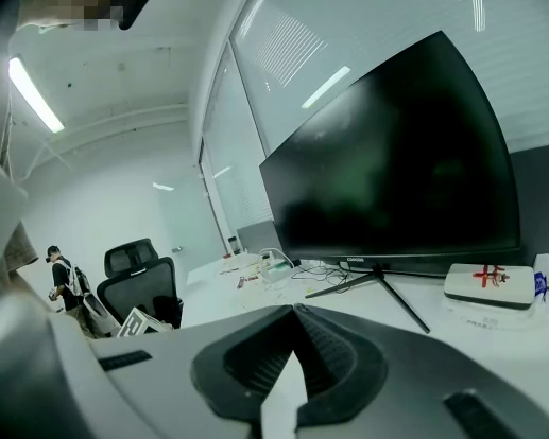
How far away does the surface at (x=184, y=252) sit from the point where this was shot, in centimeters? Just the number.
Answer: 262.7
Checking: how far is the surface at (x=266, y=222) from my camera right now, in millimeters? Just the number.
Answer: 954
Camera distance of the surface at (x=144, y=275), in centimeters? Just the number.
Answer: 81.6
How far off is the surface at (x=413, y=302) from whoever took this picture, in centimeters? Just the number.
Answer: 23.7
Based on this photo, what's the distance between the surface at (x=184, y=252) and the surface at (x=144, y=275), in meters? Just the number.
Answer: 1.992
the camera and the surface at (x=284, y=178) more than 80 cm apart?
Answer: No.
